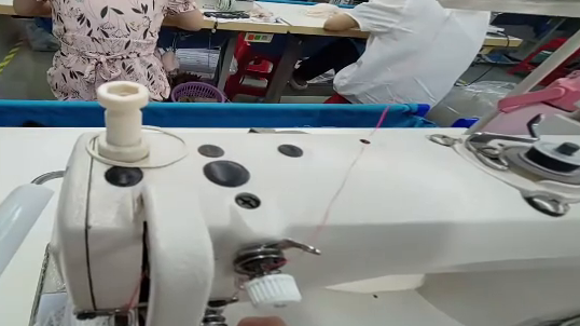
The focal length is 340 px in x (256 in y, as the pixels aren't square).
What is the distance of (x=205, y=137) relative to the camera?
142mm

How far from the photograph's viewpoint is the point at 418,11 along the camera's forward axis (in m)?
1.182

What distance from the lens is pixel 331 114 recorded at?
73.5 centimetres

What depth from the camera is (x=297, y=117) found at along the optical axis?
0.691m

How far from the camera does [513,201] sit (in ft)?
0.556

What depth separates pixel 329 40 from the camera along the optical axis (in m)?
1.621

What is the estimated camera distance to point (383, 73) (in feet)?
4.443

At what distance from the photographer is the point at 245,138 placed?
150 mm

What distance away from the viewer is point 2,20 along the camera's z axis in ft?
7.248
